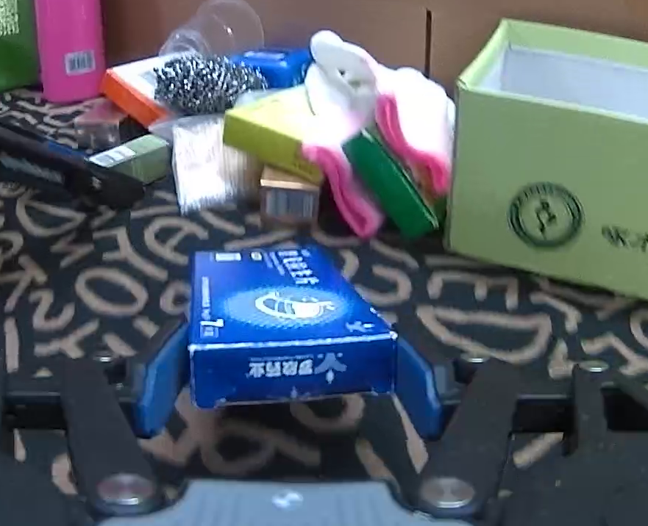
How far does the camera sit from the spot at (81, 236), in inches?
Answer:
11.2 inches
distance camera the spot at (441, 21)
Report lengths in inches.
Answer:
14.5 inches
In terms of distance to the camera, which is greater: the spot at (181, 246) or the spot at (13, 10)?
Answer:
The spot at (13, 10)
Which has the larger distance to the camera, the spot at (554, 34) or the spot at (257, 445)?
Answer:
The spot at (554, 34)
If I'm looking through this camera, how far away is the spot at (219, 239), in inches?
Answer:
11.2 inches
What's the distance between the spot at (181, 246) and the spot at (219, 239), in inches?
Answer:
0.8 inches
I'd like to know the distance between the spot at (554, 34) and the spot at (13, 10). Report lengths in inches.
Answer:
19.0 inches
